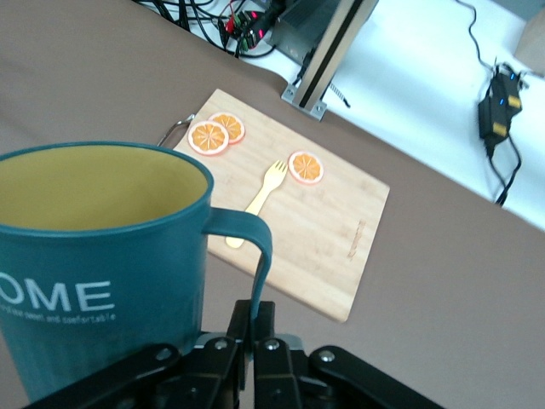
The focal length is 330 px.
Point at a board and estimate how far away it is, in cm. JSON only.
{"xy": [328, 242], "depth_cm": 48.2}
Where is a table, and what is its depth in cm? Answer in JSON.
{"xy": [443, 281], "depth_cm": 53.3}
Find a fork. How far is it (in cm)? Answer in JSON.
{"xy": [260, 192], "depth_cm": 47.7}
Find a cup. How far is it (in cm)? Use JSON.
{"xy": [98, 264], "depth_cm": 8.7}
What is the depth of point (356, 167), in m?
0.566
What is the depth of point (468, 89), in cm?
76.1
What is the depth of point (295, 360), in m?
0.116
